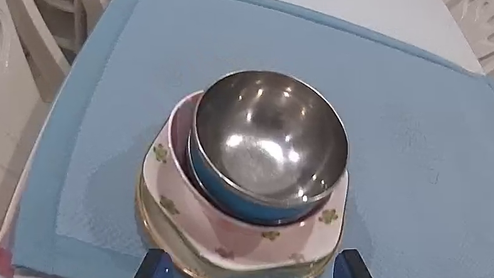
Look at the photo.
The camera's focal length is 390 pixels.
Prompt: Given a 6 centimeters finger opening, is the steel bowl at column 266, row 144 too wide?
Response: yep

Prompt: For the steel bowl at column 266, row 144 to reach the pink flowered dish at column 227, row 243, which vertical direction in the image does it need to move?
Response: down

